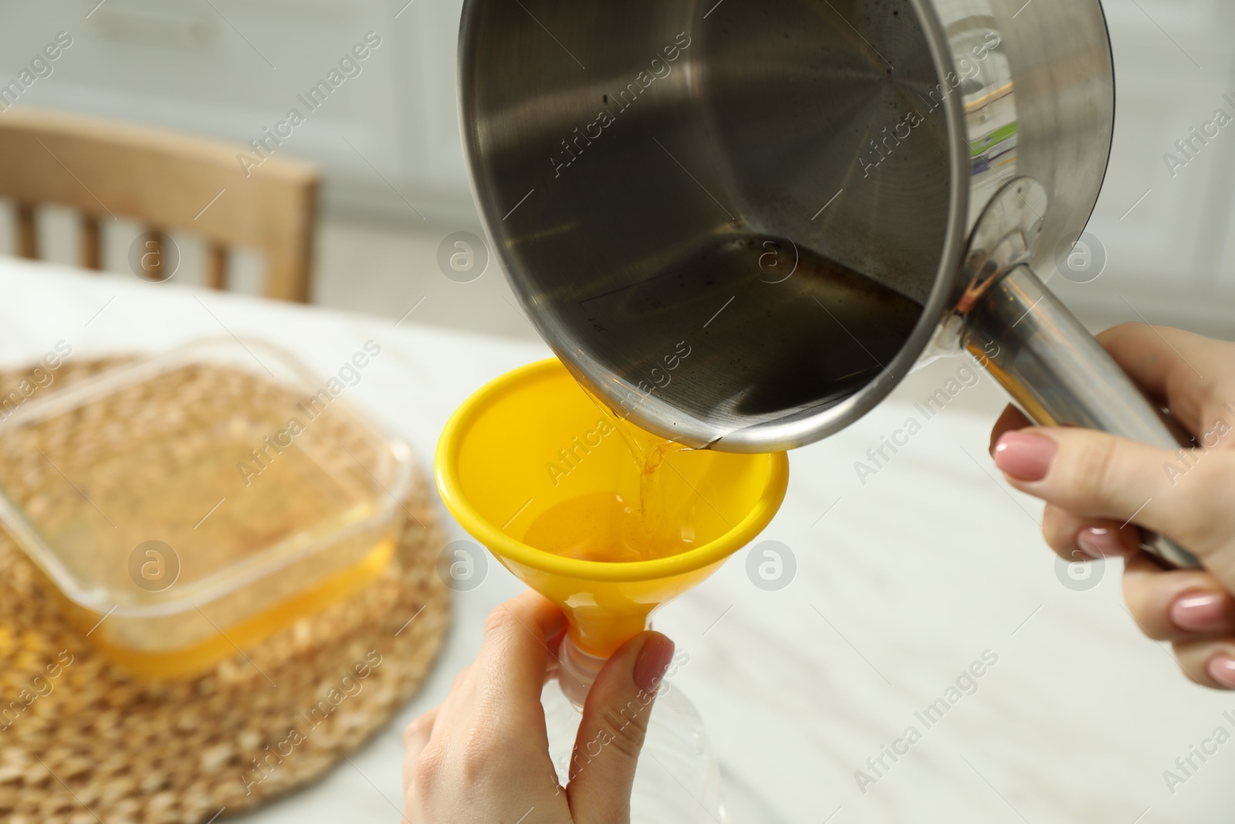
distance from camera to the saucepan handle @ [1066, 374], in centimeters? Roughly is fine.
41 centimeters
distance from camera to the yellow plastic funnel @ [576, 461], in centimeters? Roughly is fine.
48 centimeters
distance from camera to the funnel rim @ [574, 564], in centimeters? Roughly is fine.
41 centimeters
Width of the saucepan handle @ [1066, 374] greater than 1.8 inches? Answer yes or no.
no
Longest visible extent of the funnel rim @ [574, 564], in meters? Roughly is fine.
0.08 meters
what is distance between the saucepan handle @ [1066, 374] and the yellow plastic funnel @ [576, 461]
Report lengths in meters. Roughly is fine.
0.14 meters
